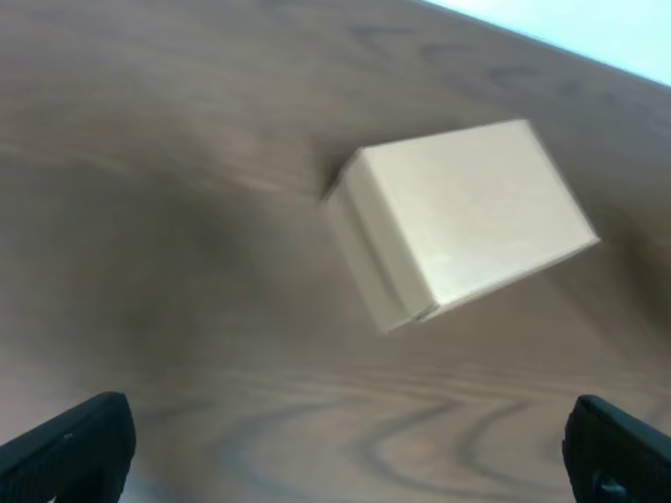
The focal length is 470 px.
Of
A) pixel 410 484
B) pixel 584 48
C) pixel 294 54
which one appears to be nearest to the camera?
pixel 410 484

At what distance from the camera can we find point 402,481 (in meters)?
0.378

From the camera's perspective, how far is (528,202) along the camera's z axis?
0.402 m

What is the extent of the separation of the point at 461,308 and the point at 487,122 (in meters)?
0.261

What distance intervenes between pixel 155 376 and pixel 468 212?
0.269 m

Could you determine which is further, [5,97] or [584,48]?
[584,48]

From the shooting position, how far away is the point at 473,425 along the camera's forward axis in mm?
421

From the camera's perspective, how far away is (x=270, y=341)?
385 mm

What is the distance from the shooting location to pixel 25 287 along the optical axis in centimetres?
33.8

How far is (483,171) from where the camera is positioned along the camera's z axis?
0.399m

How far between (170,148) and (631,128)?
67.4 cm

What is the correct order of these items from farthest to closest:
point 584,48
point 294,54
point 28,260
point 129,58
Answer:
point 584,48, point 294,54, point 129,58, point 28,260

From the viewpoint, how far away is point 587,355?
501mm

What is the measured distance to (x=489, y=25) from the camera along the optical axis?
26.70 inches

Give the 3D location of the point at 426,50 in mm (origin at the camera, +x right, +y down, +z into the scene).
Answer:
(118, -260, 605)

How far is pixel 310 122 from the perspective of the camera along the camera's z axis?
0.490 metres

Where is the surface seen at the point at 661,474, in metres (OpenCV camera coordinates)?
(0.047, 0.032, 0.066)

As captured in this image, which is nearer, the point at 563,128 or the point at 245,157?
the point at 245,157

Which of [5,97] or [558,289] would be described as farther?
[558,289]

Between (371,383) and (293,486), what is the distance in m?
0.103

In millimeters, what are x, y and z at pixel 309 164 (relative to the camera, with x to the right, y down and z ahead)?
(-26, -86, 468)

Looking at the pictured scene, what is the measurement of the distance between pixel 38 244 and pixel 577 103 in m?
0.698

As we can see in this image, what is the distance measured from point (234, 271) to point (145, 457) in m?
0.152
